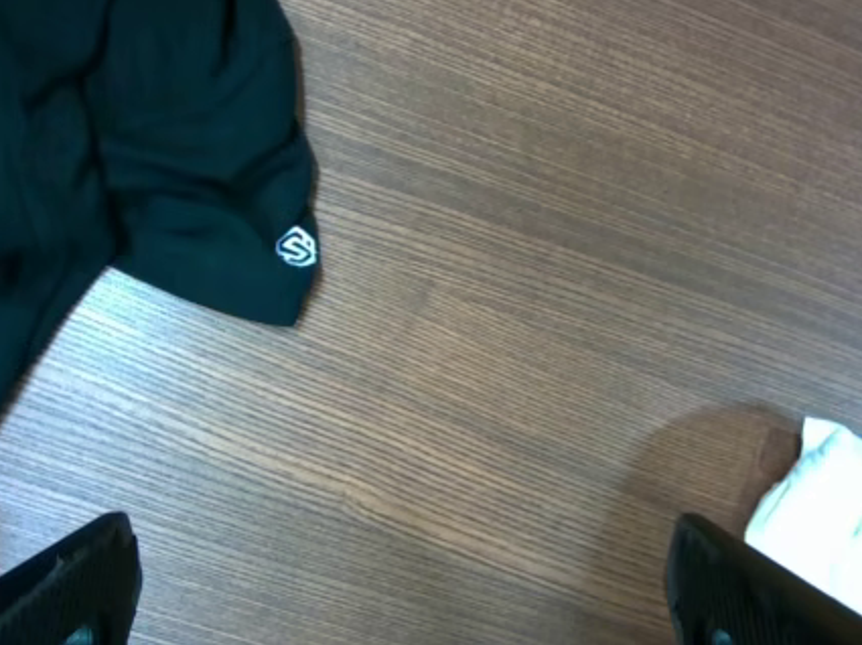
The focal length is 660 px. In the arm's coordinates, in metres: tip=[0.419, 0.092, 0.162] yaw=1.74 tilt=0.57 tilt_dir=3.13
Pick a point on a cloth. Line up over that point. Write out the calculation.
Cloth: at (856, 524)
Where the gripper would land: (355, 441)
Offset right in the image ≈ 0.216 m
Offset up in the image ≈ -0.035 m
Image right, in the arm's axes = (cos(yaw), sin(yaw)) = (cos(1.74), sin(1.74)) = (-0.168, 0.986)
Image up, in the arm's axes = (-sin(yaw), cos(yaw)) = (-0.986, -0.168)
Move = offset right × image right + offset up × image up = 0.216 × (-0.168, 0.986) + (-0.035) × (-0.986, -0.168) = (-0.002, 0.219) m
Goal = tip + move = (0.419, 0.092) + (-0.002, 0.219) = (0.417, 0.311) m
Length of the move = √((-0.002)² + 0.219²) = 0.219 m
Lined up before the move (within 0.02 m)? 0.219 ≥ 0.02, so no
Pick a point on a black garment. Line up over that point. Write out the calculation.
Black garment: at (31, 128)
Where the gripper would land: (355, 441)
Offset right in the image ≈ -0.120 m
Offset up in the image ≈ 0.113 m
Image right, in the arm's axes = (cos(yaw), sin(yaw)) = (cos(1.74), sin(1.74)) = (-0.168, 0.986)
Image up, in the arm's axes = (-sin(yaw), cos(yaw)) = (-0.986, -0.168)
Move = offset right × image right + offset up × image up = -0.120 × (-0.168, 0.986) + 0.113 × (-0.986, -0.168) = (-0.091, -0.137) m
Goal = tip + move = (0.419, 0.092) + (-0.091, -0.137) = (0.328, -0.045) m
Length of the move = √((-0.091)² + (-0.137)²) = 0.164 m
Lined up before the move (within 0.02 m)? 0.164 ≥ 0.02, so no
